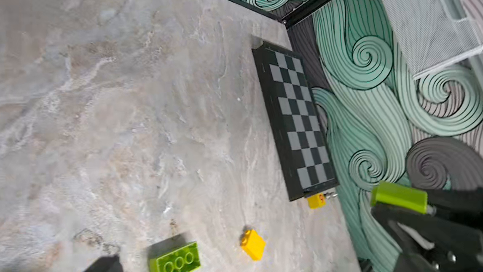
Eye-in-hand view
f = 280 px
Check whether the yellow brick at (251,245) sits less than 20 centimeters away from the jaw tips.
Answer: no
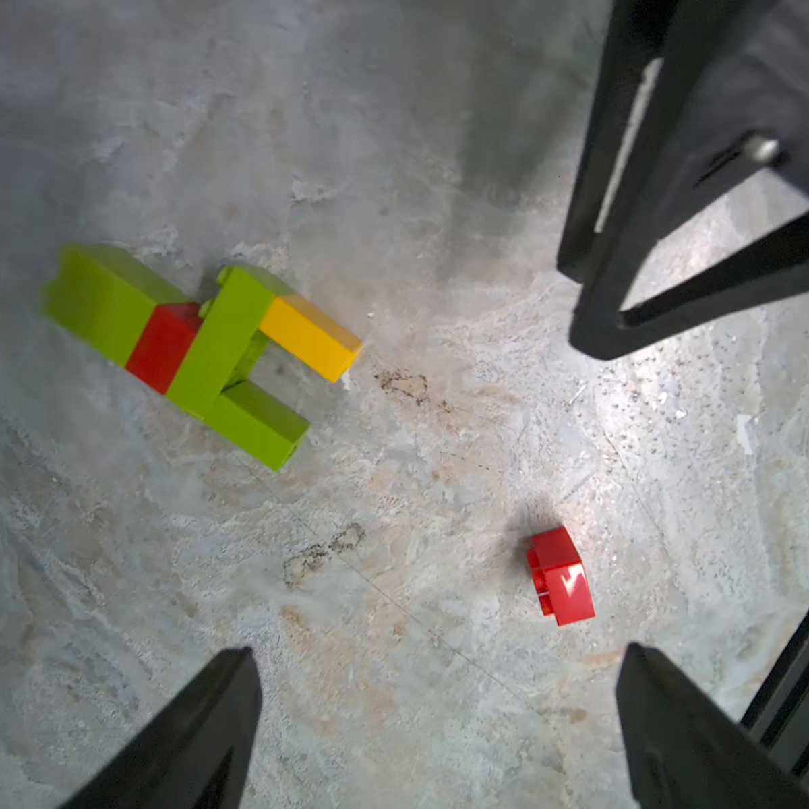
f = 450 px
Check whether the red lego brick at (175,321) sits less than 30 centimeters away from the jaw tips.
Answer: yes
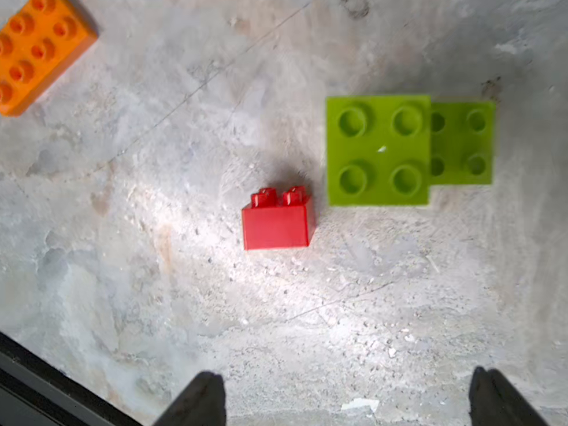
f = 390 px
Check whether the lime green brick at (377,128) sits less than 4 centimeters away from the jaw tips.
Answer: no
